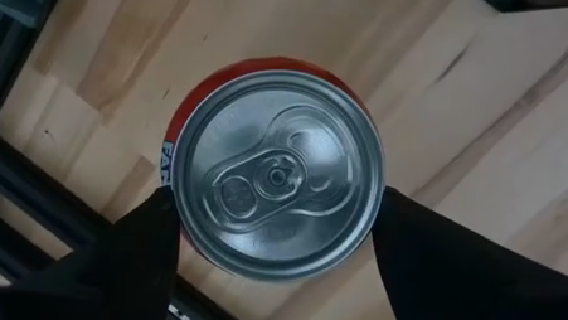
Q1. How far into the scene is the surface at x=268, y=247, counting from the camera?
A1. Around 0.105 meters.

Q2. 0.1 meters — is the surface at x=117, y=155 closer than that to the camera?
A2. Nope.

